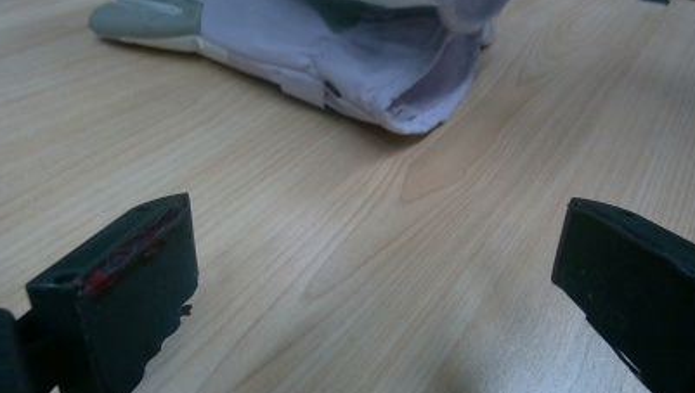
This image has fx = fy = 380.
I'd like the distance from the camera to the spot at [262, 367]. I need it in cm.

11.4 cm from the camera.

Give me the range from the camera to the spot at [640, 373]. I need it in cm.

About 7.3 cm.

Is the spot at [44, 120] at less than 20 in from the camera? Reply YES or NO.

YES

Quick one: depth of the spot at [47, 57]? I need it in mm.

Depth: 238 mm.

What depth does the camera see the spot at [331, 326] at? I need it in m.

Depth: 0.123 m.

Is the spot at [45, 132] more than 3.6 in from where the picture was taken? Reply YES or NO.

YES

